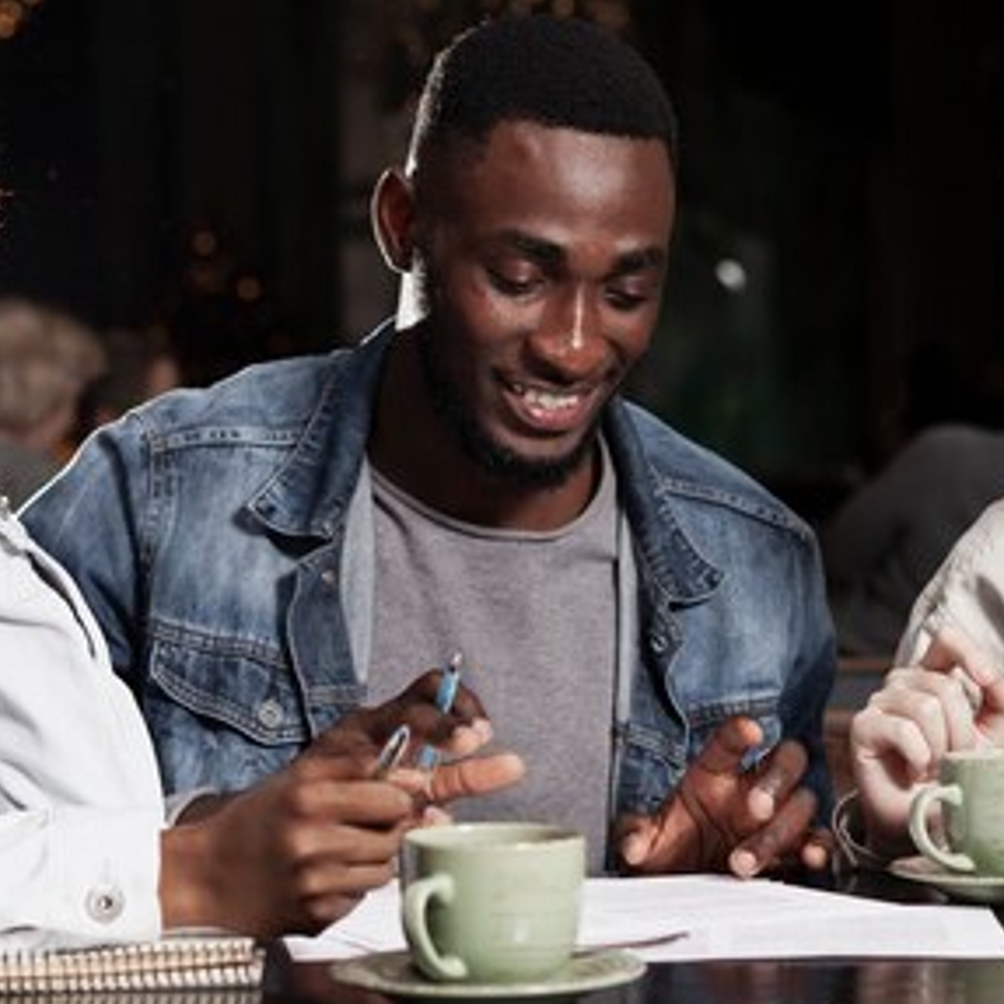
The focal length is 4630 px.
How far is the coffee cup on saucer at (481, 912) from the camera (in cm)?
231.4
